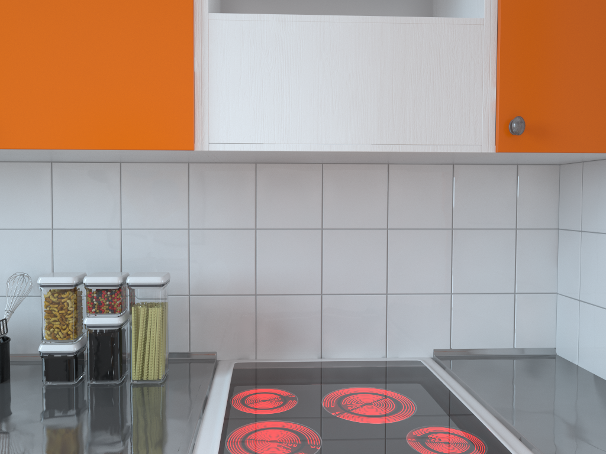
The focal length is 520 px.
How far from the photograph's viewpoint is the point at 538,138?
1.13 metres

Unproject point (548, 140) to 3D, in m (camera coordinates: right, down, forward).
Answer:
(0.56, -0.17, 1.14)

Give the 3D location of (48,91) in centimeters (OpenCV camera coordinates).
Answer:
(-49, -27, 108)

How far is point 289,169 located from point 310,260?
0.87 ft

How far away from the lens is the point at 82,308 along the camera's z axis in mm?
1306

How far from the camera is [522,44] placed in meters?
1.12

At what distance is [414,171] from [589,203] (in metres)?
0.45

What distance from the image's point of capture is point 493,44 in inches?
44.6

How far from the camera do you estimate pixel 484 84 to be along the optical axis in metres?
1.14

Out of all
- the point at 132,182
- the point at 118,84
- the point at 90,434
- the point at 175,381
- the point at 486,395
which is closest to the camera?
the point at 90,434

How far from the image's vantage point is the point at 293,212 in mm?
1476

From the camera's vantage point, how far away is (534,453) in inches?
37.4

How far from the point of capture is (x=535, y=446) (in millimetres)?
947

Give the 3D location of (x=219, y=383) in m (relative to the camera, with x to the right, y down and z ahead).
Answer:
(-0.16, 0.40, 1.28)

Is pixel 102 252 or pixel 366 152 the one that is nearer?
pixel 366 152

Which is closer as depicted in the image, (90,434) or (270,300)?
(90,434)

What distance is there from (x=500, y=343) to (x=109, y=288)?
1093 millimetres

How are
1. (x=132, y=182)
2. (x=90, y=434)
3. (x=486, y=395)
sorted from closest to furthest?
(x=90, y=434), (x=486, y=395), (x=132, y=182)

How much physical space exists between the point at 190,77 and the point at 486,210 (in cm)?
91

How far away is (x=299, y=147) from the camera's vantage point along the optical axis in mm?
1123

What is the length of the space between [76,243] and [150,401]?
53 centimetres

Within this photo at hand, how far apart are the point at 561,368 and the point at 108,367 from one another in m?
1.17
